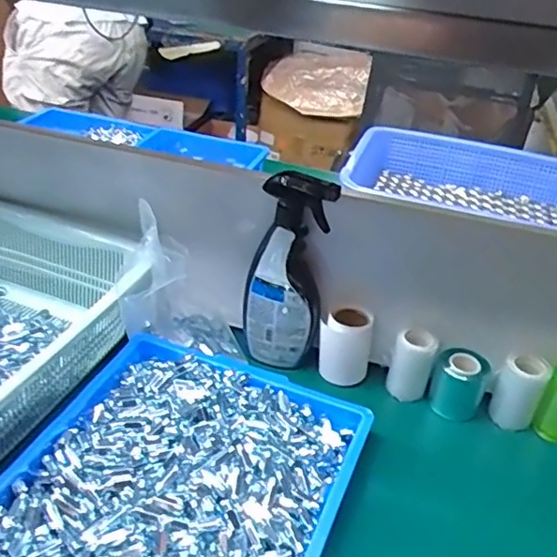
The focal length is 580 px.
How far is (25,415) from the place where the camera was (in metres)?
0.580

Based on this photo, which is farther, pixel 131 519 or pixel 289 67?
pixel 289 67

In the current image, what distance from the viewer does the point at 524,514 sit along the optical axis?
60.5cm

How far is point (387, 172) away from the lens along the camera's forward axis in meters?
0.945

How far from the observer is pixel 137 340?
0.683 metres

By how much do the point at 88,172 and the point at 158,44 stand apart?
71.74 inches

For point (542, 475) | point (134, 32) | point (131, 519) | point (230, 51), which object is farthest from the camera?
point (230, 51)

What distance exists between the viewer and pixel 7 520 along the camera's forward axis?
499 mm

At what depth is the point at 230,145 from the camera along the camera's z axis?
1.187 m

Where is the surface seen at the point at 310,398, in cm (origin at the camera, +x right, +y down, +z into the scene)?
(3.5, 13.1, 64.0)

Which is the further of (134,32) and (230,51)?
(230,51)

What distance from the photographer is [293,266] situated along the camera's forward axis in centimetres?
67.8

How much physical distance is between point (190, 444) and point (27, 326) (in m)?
0.289

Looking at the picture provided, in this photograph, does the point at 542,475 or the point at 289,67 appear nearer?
the point at 542,475

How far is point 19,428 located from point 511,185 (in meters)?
0.783

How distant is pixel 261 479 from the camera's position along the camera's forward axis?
538 millimetres

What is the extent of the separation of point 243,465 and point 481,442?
29.5 cm

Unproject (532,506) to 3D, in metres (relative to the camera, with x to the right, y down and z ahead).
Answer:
(0.265, 0.239, 0.610)

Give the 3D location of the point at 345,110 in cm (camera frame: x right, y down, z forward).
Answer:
(28.6, -71.7, 248.7)

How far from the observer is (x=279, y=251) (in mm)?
668

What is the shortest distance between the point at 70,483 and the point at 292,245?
322 mm

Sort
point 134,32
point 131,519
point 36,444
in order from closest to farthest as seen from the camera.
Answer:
point 131,519 < point 36,444 < point 134,32

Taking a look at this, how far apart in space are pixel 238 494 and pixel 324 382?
0.233 meters
